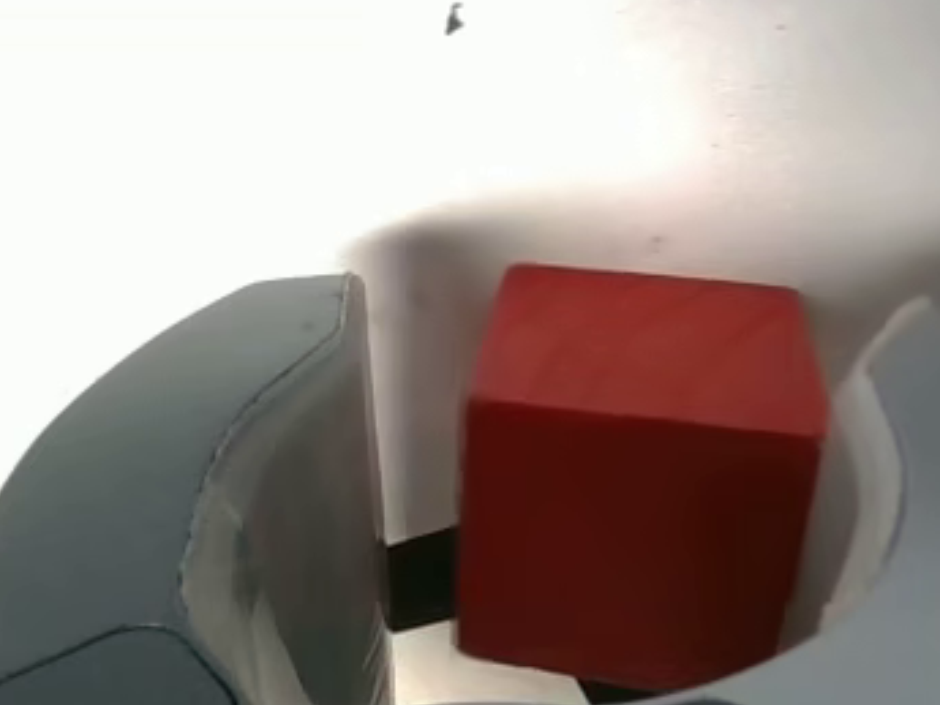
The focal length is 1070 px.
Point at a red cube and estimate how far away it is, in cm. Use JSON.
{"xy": [644, 409], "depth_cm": 11.7}
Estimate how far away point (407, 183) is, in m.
0.154
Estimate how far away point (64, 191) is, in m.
0.170
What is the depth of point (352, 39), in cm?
14.6
